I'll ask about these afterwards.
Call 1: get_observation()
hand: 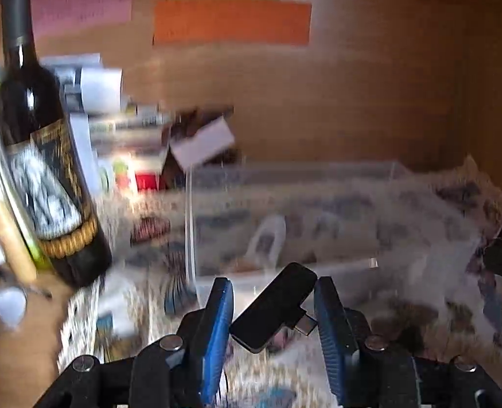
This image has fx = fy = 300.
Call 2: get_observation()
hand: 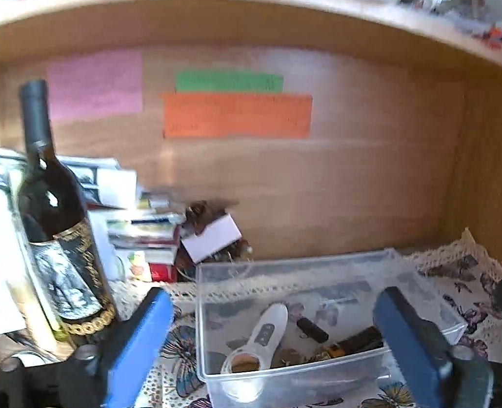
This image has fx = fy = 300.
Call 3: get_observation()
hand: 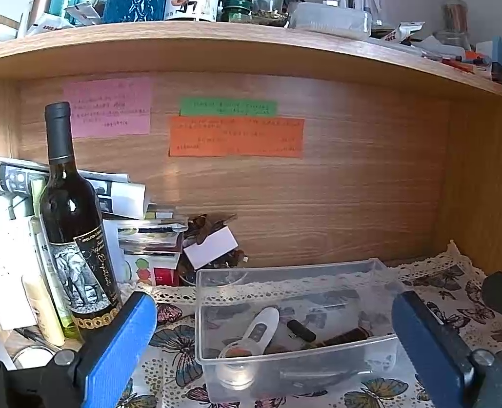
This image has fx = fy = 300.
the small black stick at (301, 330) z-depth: 355 mm
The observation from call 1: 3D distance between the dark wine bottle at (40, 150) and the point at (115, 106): 97 mm
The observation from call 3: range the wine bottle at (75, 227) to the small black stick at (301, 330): 289 mm
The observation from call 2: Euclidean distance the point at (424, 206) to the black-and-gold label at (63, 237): 571 mm
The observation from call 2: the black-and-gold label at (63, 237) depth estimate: 219 mm
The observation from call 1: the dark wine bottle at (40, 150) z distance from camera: 187 mm
